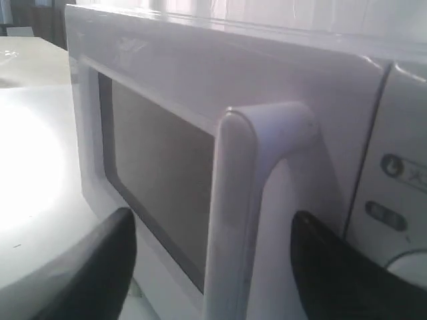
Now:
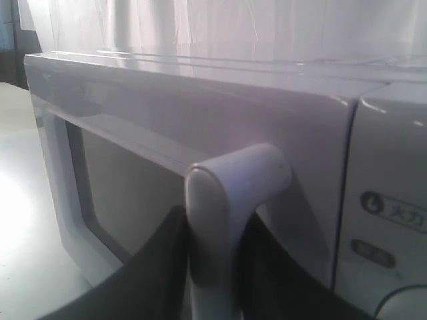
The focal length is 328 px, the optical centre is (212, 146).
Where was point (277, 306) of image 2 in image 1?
on the gripper
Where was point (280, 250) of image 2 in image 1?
on the gripper
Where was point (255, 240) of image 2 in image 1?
on the gripper
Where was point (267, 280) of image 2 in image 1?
on the gripper
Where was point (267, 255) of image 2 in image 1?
on the gripper
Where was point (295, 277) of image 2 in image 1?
on the gripper
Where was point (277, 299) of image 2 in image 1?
on the gripper
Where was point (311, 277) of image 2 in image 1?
on the gripper
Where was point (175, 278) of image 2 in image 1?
on the gripper
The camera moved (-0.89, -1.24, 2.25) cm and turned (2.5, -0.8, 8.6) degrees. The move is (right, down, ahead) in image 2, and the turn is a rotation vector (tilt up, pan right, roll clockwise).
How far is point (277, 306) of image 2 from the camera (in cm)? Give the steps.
Match in image 1: it moves with the camera, so can't triangulate
Depth ~ 7.0 cm
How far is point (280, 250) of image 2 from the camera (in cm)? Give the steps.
Match in image 1: it moves with the camera, so can't triangulate
Depth ~ 8.7 cm
